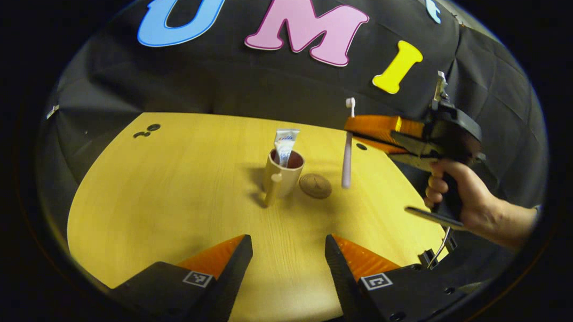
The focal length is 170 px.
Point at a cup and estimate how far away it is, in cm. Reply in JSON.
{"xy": [289, 172], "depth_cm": 32.6}
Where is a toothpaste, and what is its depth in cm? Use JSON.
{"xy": [286, 135], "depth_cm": 31.6}
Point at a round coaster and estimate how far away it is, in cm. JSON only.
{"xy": [315, 184], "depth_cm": 44.9}
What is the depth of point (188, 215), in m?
0.276
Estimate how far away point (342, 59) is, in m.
0.474
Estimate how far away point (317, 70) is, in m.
0.508
